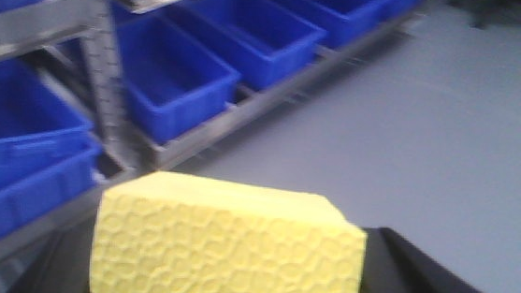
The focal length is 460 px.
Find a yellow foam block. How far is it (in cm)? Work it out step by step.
Pixel: (220, 277)
Endpoints: (91, 273), (360, 273)
Size in the image = 360 - 91 = 269 px
True size ~ 5.4 cm
Depth = focal length * true size / size in the image = 460 * 5.4 / 269 = 9.2 cm
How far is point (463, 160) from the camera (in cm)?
171.7
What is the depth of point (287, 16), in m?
2.085
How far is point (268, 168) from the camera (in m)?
1.717
